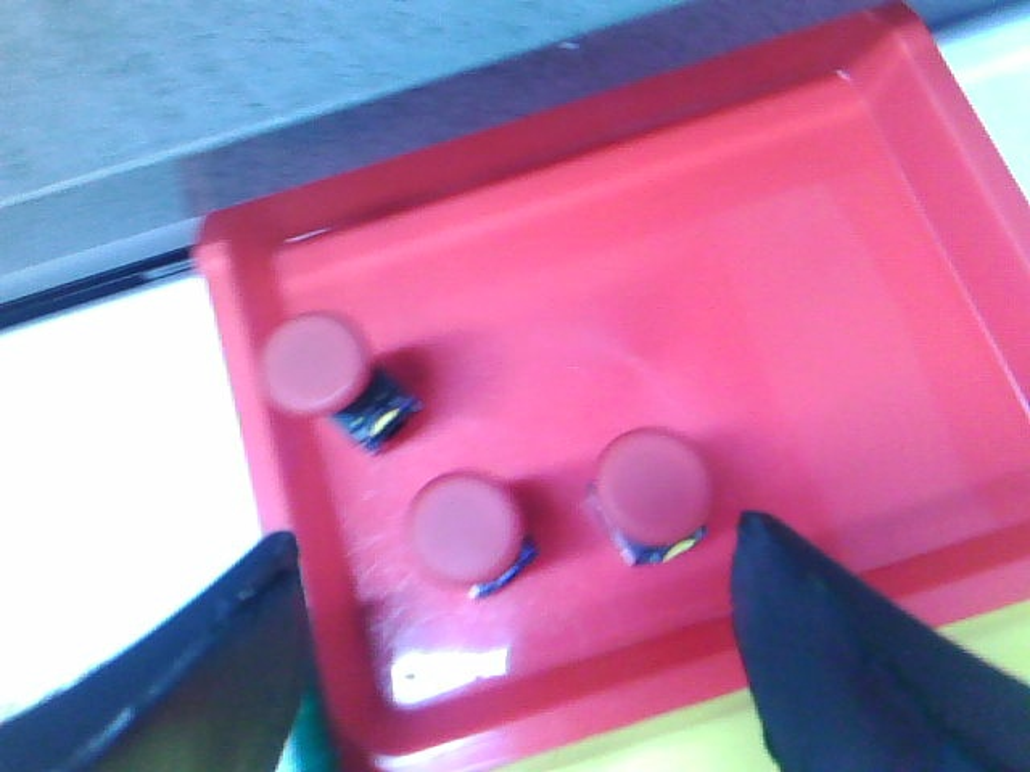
0.06 m of clearance, enough for the red button near (652, 483)?
Answer:
yep
Could you figure out which of the red button near (652, 483) and the red tray near (778, 274) is farther away?
Answer:
red tray
Give the 3D distance separating the red button near (652, 483) and the red tray near (778, 274). I need it in meters. Number only.
Answer:
0.142
